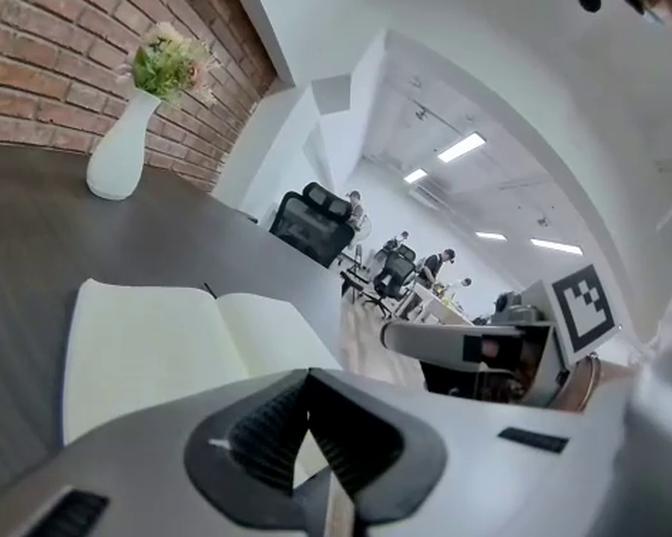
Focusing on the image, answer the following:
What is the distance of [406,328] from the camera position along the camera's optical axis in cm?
16.9

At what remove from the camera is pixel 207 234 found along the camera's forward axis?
1.314 ft

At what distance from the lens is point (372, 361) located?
1.983m

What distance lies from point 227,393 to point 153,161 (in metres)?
0.921

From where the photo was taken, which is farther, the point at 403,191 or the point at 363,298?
the point at 403,191

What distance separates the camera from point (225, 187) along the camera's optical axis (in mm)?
1052

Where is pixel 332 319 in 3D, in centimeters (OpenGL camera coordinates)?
(-0.6, -10.1, -41.7)

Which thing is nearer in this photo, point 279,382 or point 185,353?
point 279,382

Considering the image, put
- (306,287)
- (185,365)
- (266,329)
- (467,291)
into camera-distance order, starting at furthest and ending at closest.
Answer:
(467,291)
(306,287)
(266,329)
(185,365)

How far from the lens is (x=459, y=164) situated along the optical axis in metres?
3.708

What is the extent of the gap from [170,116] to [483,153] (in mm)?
4090

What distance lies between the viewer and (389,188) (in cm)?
473.7

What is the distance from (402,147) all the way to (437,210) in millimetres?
1651

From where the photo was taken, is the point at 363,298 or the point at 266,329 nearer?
the point at 266,329

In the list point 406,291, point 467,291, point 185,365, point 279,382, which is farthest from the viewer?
point 467,291

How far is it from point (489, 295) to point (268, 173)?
5.286 metres

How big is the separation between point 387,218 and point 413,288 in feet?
6.461

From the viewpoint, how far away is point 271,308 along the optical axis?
0.291m

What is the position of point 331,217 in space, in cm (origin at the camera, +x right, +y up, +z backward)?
(-3.1, 35.7, -146.6)

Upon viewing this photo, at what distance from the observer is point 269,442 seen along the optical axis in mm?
70

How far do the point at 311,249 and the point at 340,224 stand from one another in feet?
0.930

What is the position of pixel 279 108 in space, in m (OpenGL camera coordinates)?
(-0.279, 0.861, -0.964)

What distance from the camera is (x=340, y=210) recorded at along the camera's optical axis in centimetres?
147.1
